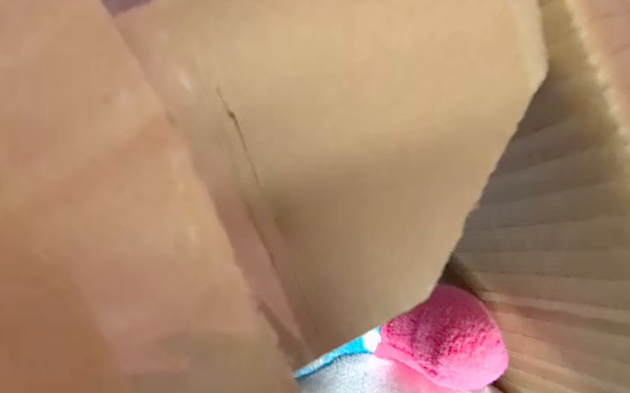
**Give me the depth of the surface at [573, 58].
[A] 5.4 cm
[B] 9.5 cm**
[B] 9.5 cm

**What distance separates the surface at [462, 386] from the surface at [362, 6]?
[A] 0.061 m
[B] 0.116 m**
[B] 0.116 m

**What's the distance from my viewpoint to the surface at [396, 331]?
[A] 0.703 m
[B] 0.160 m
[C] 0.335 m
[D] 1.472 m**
[B] 0.160 m

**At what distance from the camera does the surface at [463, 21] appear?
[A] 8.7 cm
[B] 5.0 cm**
[A] 8.7 cm

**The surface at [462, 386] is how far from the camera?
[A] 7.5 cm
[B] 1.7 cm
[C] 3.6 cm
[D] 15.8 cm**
[D] 15.8 cm

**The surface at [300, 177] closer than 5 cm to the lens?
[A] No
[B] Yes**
[A] No

